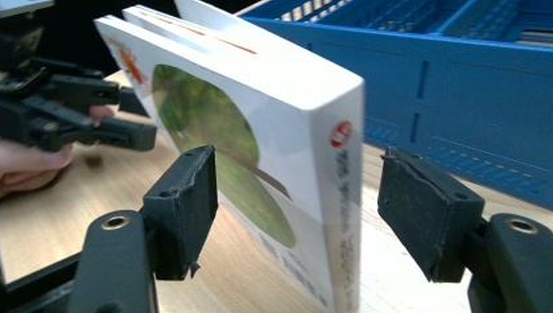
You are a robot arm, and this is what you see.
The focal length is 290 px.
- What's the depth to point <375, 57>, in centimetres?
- About 18 cm.
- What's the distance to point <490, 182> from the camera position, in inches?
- Roughly 7 in.
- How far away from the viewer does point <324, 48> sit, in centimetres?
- Roughly 20 cm.
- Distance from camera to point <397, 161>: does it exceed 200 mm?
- Nope.
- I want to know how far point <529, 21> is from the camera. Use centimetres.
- Somewhere near 31 cm.
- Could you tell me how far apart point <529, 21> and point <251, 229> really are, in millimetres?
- My estimate is 373 mm.
